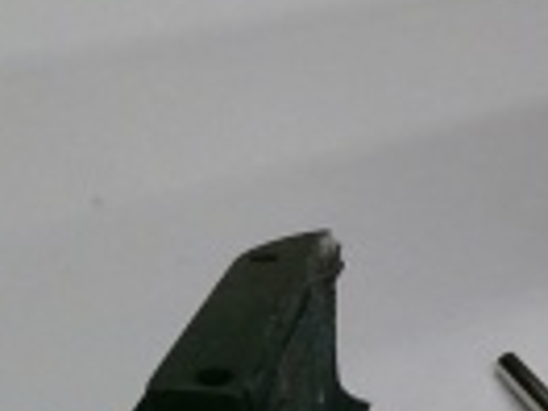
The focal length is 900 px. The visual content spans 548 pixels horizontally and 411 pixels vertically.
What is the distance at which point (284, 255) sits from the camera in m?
0.104

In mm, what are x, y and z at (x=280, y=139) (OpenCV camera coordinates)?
(3, -18, 258)

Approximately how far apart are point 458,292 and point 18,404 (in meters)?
0.099

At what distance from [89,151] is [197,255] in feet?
0.151

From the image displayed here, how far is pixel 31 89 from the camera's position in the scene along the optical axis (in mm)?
269

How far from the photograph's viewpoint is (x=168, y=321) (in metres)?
0.208

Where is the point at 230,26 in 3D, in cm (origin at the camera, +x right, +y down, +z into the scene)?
(-1.1, -5.5, 29.7)

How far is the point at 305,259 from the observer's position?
102mm

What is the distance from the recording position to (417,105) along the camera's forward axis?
10.74 inches

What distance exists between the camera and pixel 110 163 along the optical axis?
9.72 inches

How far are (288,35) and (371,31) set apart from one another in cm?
2.7

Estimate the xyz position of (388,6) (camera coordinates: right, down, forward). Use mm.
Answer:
(40, -67, 314)

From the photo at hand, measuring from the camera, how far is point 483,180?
248mm

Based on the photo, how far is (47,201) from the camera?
0.236m

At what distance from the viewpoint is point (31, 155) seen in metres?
0.248

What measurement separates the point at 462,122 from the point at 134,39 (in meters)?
0.100

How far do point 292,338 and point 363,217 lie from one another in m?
0.149
